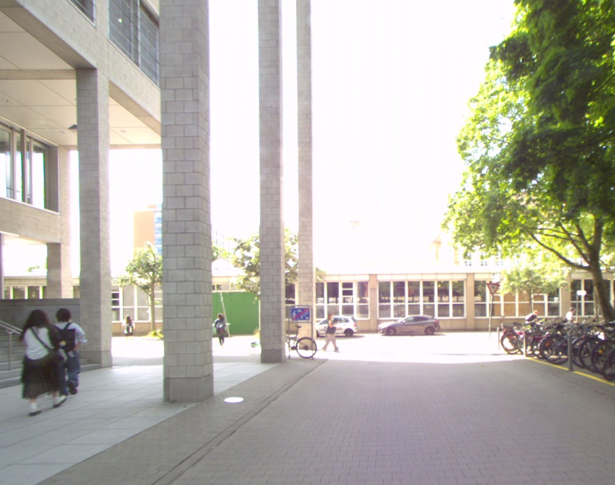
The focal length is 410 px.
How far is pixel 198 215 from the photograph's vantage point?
24.5 ft

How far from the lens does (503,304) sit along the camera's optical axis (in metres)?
30.4

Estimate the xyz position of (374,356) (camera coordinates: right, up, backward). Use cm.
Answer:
(256, -425, -1494)

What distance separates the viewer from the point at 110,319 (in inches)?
544

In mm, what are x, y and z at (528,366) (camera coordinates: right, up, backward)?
(5735, -3141, -9525)

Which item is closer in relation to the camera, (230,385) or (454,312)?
(230,385)

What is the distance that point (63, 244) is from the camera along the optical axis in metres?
20.4

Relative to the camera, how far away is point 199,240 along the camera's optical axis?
7.49 meters

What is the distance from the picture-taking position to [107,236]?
1421cm

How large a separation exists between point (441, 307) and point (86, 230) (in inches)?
989

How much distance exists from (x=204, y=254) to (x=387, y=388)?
447cm

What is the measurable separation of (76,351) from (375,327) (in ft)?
83.7

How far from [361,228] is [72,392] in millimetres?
57789

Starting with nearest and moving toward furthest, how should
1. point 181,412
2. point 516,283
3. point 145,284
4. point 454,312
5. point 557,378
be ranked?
point 181,412
point 557,378
point 516,283
point 454,312
point 145,284

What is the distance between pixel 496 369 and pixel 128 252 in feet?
91.5

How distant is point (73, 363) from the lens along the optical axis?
27.9ft

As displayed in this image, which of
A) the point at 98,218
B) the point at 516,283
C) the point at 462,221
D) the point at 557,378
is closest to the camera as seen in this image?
the point at 557,378

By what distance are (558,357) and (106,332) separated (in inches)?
510

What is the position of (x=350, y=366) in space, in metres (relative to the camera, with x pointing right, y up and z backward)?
(1.32, -3.70, -12.02)

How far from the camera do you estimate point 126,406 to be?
770 centimetres

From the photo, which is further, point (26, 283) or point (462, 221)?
point (26, 283)

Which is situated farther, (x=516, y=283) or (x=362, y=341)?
(x=516, y=283)

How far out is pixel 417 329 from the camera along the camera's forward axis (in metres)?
27.5
